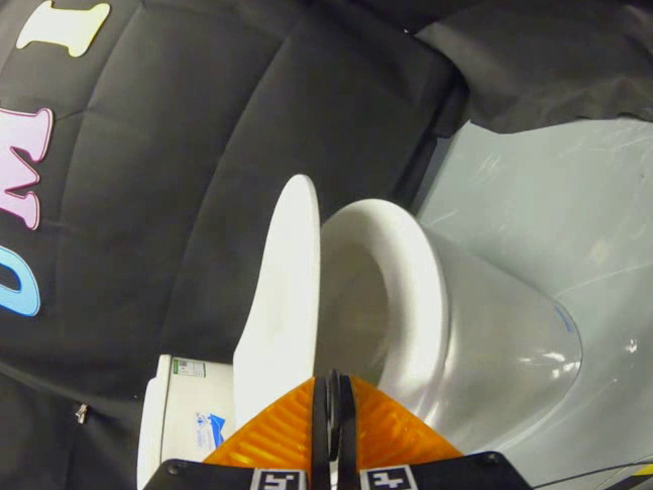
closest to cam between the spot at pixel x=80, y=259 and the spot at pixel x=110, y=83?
The spot at pixel x=110, y=83

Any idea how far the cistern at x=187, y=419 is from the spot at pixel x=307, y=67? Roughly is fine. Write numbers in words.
Ninety-two centimetres

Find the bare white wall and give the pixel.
Not in the image

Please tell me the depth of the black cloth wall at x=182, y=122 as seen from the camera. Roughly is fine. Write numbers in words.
Sixty-eight centimetres

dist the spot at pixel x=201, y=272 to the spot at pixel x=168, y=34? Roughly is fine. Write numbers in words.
Seventy-six centimetres

